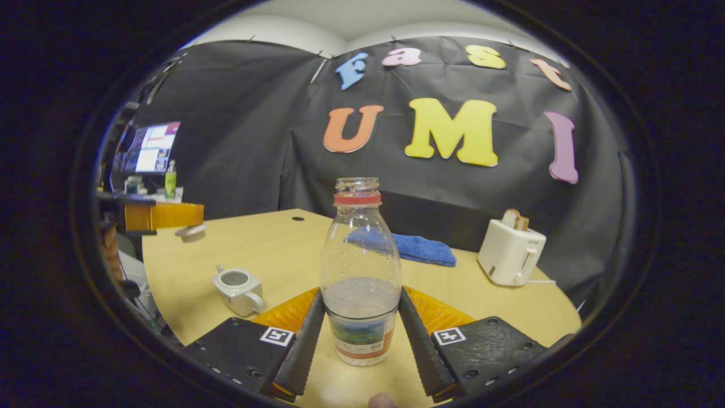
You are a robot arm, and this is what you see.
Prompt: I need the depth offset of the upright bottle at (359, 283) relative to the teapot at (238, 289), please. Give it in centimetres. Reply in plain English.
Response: Something like -6.9 centimetres.

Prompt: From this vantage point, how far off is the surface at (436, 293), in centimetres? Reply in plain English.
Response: 31.8 centimetres.

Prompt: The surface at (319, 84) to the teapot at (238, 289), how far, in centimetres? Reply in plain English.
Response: ~150.9 centimetres

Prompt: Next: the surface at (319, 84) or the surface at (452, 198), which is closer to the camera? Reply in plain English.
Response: The surface at (452, 198), I think.

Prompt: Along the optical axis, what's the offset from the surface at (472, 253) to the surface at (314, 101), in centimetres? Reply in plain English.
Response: 47.3 centimetres more distance.

